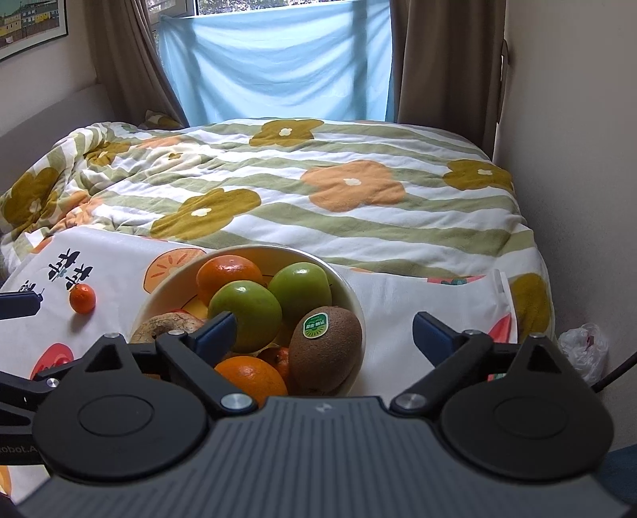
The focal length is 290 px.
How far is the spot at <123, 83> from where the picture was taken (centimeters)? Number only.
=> 129.8
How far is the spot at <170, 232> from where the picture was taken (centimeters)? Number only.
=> 68.1
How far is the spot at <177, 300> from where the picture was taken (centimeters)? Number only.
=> 26.5
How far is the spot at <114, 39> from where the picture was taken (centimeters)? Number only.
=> 108.7
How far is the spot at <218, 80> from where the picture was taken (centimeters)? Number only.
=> 139.7
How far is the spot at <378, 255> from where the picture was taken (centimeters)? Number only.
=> 58.0
